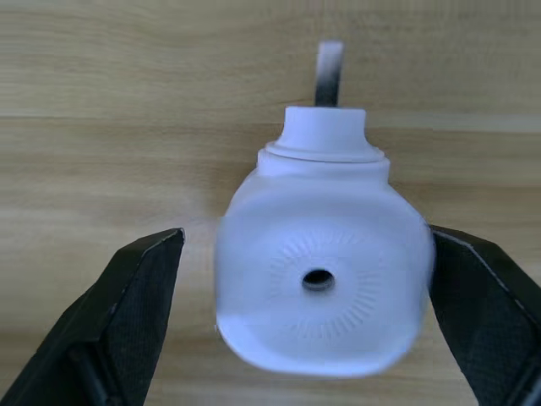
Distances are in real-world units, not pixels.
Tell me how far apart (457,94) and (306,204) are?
0.207 feet

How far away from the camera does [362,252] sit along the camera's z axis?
0.253ft

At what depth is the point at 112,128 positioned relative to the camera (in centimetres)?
10.9

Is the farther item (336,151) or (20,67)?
(20,67)

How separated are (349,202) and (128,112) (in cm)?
7.7

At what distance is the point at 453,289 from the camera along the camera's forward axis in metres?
0.08

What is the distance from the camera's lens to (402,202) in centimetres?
8.1

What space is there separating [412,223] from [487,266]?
0.02m

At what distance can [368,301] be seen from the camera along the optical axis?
0.08 meters

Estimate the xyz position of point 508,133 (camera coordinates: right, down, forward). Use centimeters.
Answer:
(7.5, -2.1, 10.3)

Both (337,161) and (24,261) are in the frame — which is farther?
(24,261)

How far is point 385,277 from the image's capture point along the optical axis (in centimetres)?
7.9

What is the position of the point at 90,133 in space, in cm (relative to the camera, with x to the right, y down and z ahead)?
(-6.2, -2.3, 11.2)

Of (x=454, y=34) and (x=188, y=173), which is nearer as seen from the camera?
(x=454, y=34)

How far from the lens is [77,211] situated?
0.399ft

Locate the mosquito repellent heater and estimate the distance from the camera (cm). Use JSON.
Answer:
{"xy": [321, 279], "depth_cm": 8.4}

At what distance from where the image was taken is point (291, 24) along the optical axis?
0.10 m

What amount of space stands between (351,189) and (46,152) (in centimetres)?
10.4
